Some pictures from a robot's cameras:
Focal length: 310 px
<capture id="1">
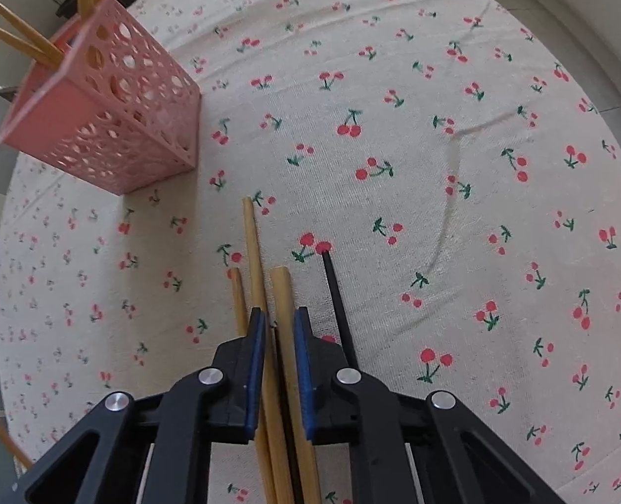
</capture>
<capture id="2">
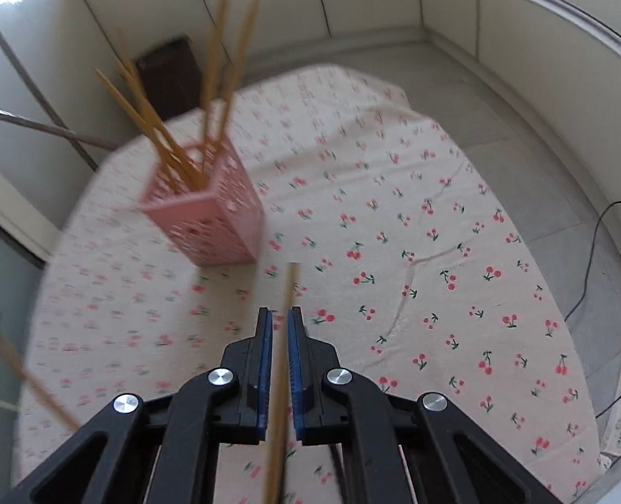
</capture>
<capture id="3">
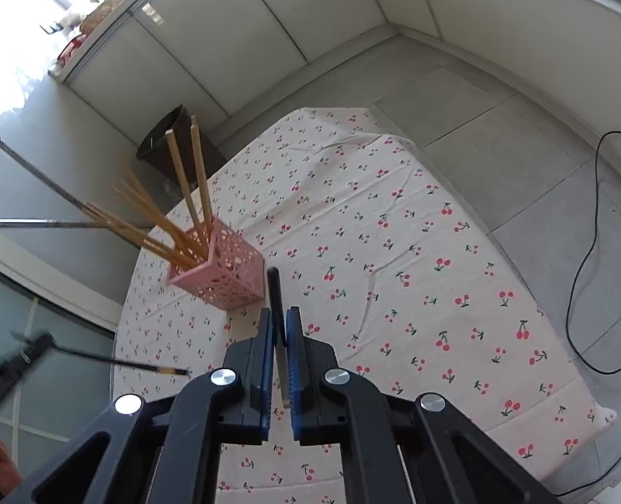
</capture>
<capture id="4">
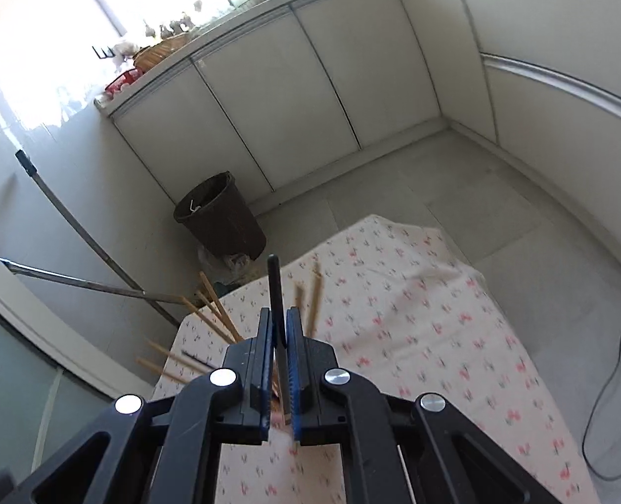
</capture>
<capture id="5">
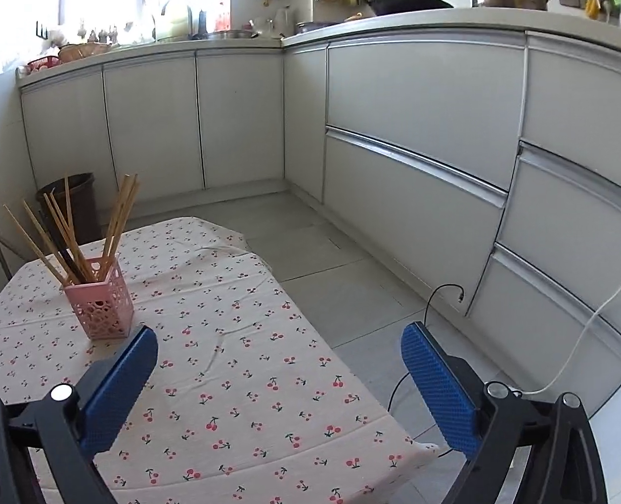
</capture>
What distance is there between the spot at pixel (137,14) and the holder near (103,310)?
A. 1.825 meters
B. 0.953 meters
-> A. 1.825 meters
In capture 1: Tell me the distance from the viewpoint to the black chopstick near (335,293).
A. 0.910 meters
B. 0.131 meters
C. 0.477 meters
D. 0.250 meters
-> B. 0.131 meters
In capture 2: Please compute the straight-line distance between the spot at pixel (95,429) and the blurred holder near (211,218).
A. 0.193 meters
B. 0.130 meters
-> A. 0.193 meters
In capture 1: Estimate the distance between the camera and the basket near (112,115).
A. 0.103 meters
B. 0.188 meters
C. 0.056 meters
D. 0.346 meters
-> A. 0.103 meters
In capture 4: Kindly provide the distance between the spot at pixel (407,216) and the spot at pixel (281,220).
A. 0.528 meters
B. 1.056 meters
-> A. 0.528 meters
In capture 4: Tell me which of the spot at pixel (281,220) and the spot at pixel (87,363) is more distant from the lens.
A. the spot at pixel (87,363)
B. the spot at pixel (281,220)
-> B. the spot at pixel (281,220)
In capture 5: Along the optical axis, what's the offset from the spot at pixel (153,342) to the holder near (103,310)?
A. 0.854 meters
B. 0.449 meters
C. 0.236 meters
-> C. 0.236 meters
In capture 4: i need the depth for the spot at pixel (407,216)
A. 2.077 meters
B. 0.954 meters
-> B. 0.954 meters
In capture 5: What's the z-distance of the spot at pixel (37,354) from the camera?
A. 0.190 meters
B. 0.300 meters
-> B. 0.300 meters
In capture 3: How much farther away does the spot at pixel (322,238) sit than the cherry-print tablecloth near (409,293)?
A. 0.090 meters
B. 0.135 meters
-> A. 0.090 meters
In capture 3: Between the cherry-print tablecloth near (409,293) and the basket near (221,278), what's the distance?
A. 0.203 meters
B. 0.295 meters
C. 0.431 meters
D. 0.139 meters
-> A. 0.203 meters
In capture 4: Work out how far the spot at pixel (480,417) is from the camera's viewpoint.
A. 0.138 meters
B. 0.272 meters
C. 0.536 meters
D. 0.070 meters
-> B. 0.272 meters
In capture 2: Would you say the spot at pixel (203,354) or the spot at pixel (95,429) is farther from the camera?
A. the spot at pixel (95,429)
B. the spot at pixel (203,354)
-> B. the spot at pixel (203,354)
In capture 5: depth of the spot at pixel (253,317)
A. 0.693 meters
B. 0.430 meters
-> B. 0.430 meters
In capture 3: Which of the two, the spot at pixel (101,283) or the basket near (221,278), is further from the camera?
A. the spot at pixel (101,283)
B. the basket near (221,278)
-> A. the spot at pixel (101,283)
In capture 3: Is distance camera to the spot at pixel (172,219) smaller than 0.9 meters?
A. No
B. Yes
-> B. Yes
